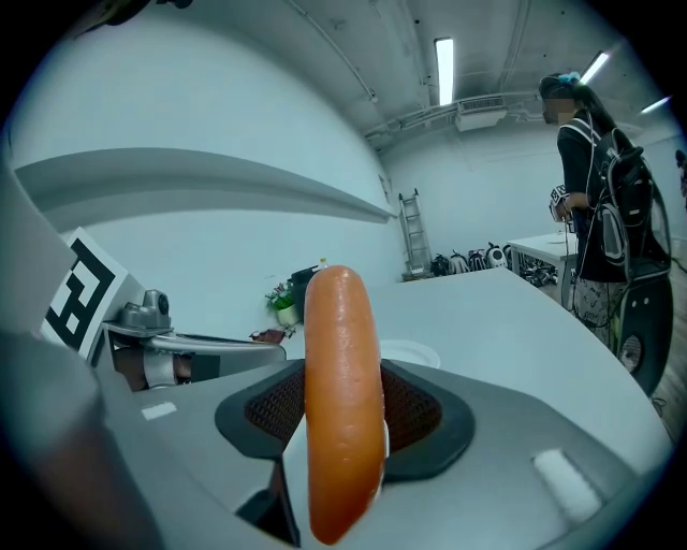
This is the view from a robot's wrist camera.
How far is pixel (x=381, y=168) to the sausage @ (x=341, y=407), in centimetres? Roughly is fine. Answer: About 377 cm
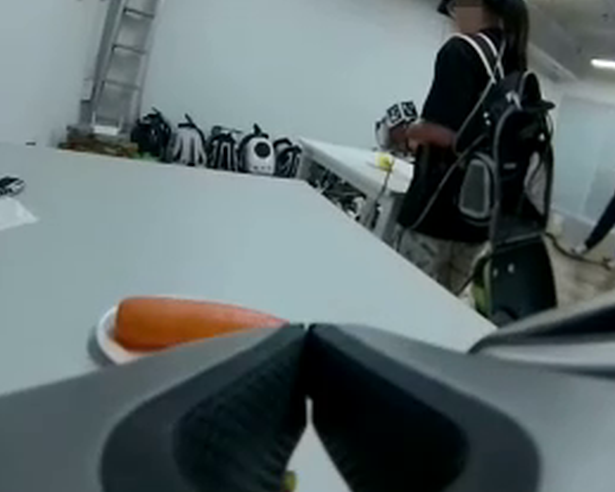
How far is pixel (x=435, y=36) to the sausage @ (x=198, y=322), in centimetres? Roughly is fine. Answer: About 498 cm
